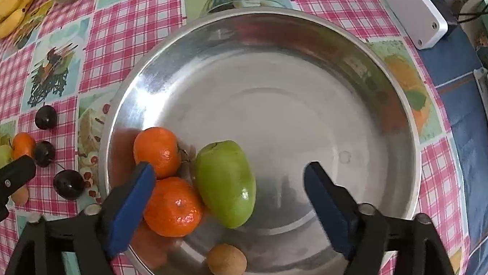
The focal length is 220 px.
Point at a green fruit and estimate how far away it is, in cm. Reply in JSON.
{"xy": [225, 179], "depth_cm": 12.2}
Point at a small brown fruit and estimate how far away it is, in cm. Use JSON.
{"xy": [225, 261], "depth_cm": 11.2}
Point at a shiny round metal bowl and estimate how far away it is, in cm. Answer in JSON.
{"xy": [285, 84], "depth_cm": 17.5}
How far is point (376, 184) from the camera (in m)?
0.133
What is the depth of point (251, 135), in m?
0.164
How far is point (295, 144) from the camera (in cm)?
15.8
